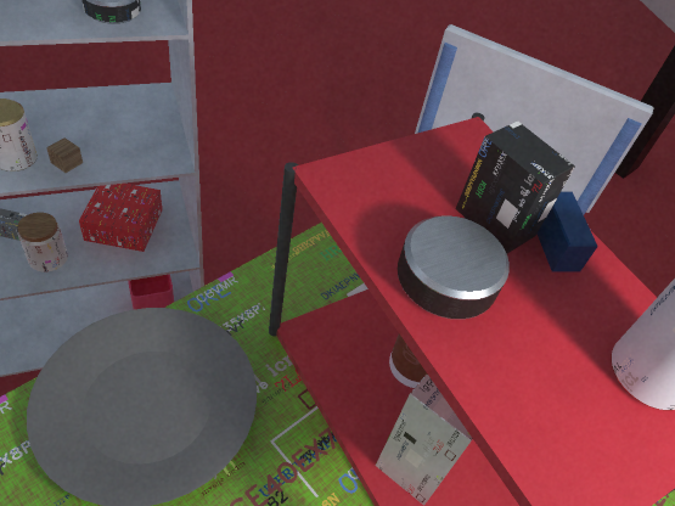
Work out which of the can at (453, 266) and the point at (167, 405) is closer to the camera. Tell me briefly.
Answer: the can at (453, 266)
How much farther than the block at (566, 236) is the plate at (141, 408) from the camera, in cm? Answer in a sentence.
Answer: The plate at (141, 408) is farther by 18.0 cm.
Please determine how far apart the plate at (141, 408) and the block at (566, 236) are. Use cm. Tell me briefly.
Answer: Roughly 47.8 cm in a straight line.
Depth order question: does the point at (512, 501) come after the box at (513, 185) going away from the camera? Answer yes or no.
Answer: yes
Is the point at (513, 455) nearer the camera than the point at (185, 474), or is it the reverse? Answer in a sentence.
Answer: It's the point at (513, 455).
